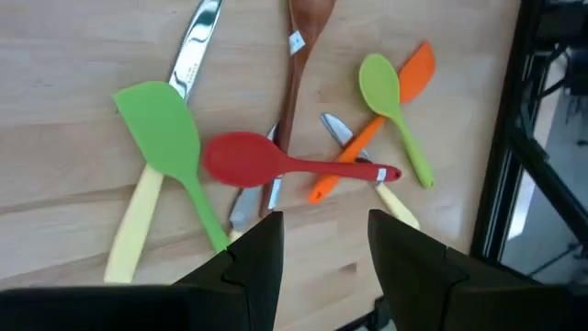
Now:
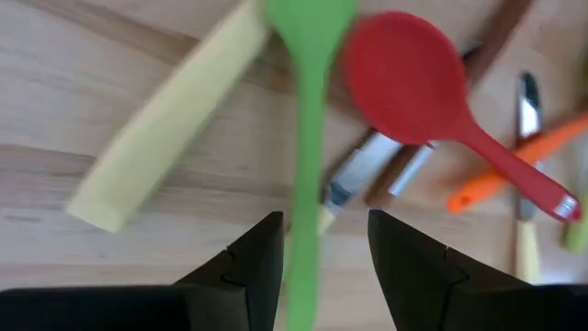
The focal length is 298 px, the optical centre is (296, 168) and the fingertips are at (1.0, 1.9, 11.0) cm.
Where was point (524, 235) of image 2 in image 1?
[383, 195]
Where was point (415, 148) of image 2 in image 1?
[271, 182]
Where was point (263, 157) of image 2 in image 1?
[187, 220]
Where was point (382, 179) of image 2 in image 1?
[263, 202]
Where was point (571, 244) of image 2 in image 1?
[425, 185]
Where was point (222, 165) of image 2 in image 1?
[169, 232]
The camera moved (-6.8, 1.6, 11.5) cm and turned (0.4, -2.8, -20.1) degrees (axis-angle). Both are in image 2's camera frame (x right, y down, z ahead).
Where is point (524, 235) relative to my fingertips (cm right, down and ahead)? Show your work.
Same point in image 1: (383, 195)
Lens distortion: small
Corrected for the turn = (383, 195) rotated by (-0.4, 2.8, 20.1) degrees = (384, 229)
Parallax in x = 384 − 524 = -140 px
Pixels from centre = 384 − 296 = 88 px
Depth = (focal length × move right − pixels from centre × move ahead) ÷ parallax = (298 × (-6.8) − 88 × 11.5) ÷ (-140) = (-2026.4 − 1012) ÷ (-140) = -3038.4 ÷ (-140) = 21.7 cm
Right of the camera ≈ 16.8 cm
Down from the camera ≈ 5.0 cm
Offset = (right, down, depth) − fingertips = (16.8, 5.0, 21.7) − (1.0, 1.9, 11.0) = (15.8, 3.1, 10.7) cm
If I closed now, would that point be between the fingertips? no
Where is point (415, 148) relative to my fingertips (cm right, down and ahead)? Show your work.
Same point in image 1: (271, 182)
Lens distortion: small
Corrected for the turn = (271, 182) rotated by (-0.4, 2.8, 20.1) degrees = (282, 177)
Parallax in x = 282 − 415 = -133 px
Pixels from centre = 282 − 296 = -14 px
Depth = (focal length × move right − pixels from centre × move ahead) ÷ parallax = (298 × (-6.8) − (-14) × 11.5) ÷ (-133) = (-2026.4 − (-161)) ÷ (-133) = -1865.4 ÷ (-133) = 14.0 cm
Right of the camera = (x − centre x) × depth ÷ focal length = (415 − 296) × 14.0 ÷ 298 = 5.6 cm
Down from the camera = (y − centre y) × depth ÷ focal length = (148 − 168) × 14.0 ÷ 298 = -0.9 cm
Offset = (right, down, depth) − fingertips = (5.6, -0.9, 14.0) − (1.0, 1.9, 11.0) = (4.6, -2.8, 3.0) cm
If I closed now, would that point be between the fingertips? no
